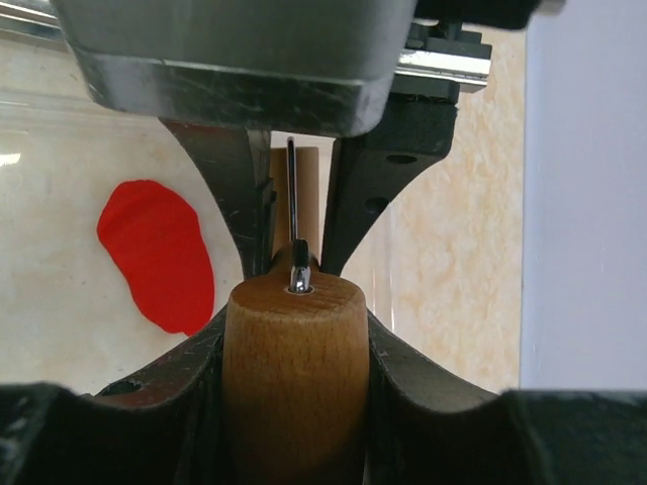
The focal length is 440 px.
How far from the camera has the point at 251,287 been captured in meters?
0.102

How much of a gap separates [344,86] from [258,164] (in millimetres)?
83

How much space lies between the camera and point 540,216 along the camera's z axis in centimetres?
62.5

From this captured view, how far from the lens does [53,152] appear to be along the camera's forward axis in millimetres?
282

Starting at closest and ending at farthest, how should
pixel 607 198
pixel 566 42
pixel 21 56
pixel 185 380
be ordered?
pixel 185 380 < pixel 21 56 < pixel 607 198 < pixel 566 42

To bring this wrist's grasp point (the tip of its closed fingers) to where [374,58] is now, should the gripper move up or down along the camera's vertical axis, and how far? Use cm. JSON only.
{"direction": "up", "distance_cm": 4.3}

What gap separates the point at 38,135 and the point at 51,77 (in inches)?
1.58

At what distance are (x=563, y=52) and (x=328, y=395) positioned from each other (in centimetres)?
67.1

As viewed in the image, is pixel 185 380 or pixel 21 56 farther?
pixel 21 56

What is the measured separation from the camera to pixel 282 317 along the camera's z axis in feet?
0.285

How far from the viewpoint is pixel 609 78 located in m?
0.555

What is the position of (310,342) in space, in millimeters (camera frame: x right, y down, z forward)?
(-3, 20, 86)

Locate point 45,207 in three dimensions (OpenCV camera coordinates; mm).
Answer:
(-183, -23, 281)

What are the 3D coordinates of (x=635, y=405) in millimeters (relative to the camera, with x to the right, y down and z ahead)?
(24, 13, 34)

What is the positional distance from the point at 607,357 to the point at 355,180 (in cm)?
57.7

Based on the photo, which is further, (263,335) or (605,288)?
(605,288)

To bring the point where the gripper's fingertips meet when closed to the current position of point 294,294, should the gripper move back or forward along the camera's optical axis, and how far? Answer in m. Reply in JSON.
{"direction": "back", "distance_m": 0.051}

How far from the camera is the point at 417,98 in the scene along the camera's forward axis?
0.104m

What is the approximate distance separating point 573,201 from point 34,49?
61.4 cm

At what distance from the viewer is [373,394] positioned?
0.298 ft

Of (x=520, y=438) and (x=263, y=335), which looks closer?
(x=520, y=438)

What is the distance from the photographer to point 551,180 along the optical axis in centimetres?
61.2

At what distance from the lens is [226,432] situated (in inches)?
3.67

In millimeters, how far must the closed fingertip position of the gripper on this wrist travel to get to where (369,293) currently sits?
308

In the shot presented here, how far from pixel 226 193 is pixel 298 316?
0.231ft

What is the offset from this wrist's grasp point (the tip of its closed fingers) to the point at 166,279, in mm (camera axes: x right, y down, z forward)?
(-110, 6, 176)

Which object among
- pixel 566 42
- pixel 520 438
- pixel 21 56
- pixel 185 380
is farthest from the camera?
pixel 566 42
